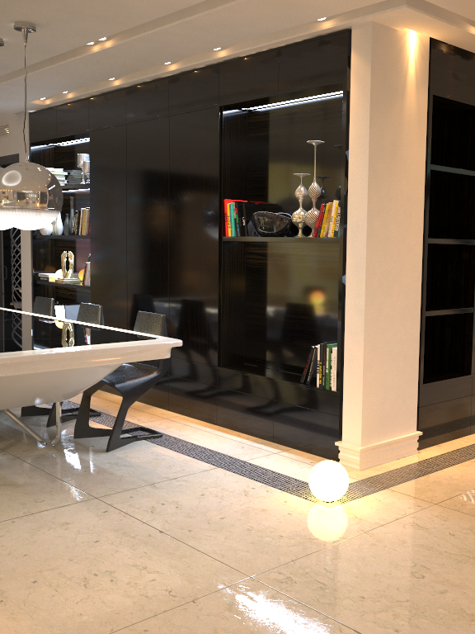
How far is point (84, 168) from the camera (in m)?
6.933
